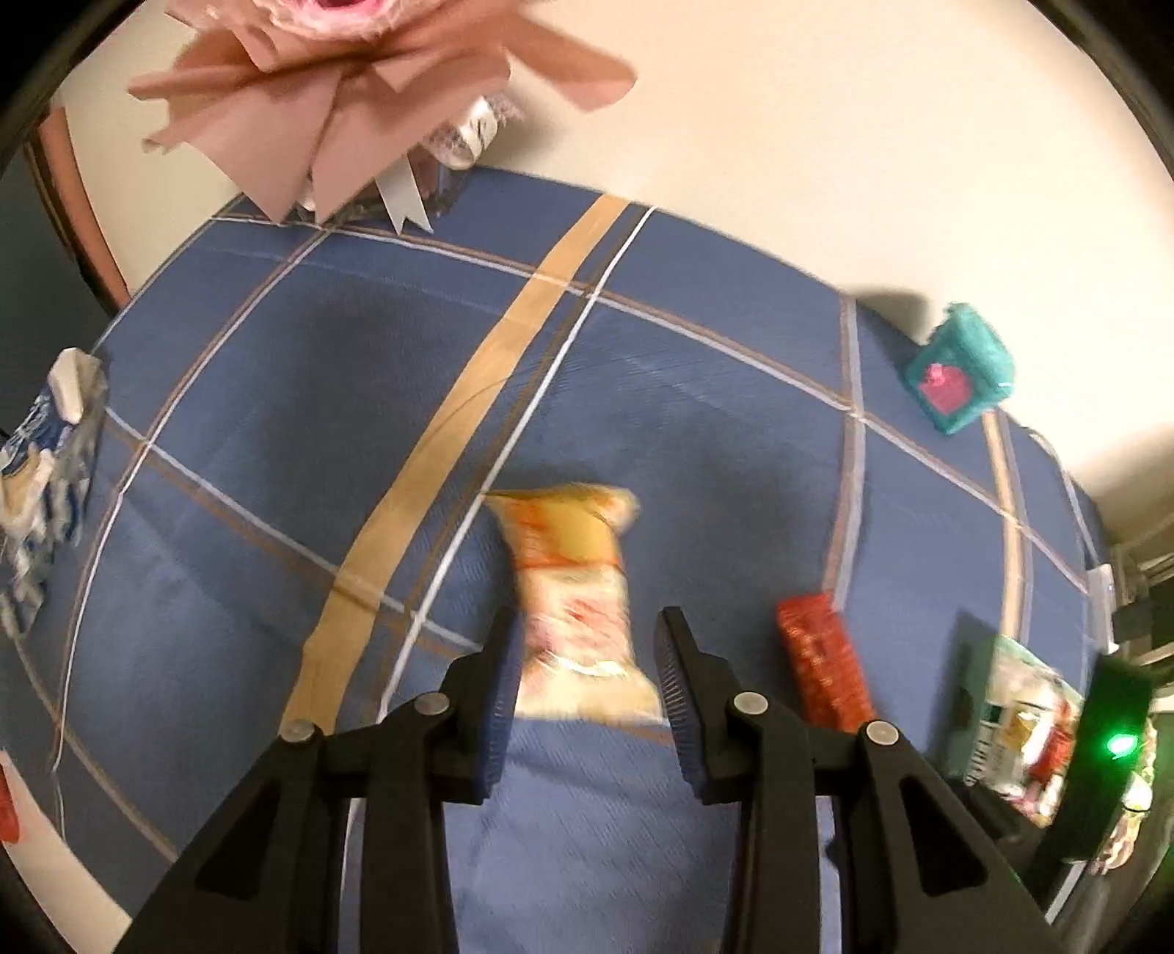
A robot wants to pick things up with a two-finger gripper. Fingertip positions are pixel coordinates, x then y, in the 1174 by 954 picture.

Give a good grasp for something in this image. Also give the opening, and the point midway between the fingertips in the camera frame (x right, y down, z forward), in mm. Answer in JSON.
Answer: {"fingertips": [[495, 617], [637, 596]], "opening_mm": 63, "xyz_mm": [-8, 44, 192]}

